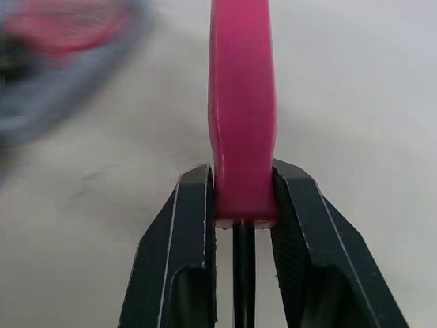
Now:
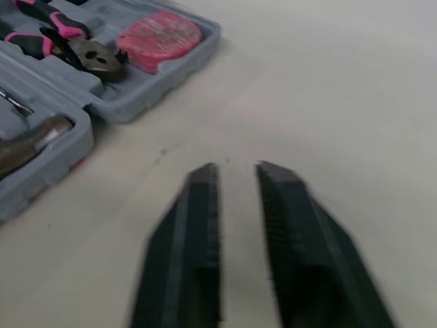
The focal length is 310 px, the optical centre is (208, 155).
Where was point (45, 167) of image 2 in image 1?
out of view
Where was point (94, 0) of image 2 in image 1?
out of view
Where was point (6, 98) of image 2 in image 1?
out of view
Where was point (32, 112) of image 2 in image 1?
out of view
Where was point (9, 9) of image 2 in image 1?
out of view
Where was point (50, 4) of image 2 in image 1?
out of view
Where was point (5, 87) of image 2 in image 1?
out of view
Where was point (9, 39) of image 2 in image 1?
out of view
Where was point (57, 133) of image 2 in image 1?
out of view
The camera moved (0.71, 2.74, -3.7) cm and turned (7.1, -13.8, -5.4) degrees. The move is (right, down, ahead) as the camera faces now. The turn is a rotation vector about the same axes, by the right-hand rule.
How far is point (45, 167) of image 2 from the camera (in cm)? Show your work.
Same point in image 1: out of view, so can't triangulate
Estimated depth ≈ 15.3 cm
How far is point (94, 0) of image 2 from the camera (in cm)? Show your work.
Same point in image 1: out of view, so can't triangulate
Estimated depth ≈ 28.3 cm
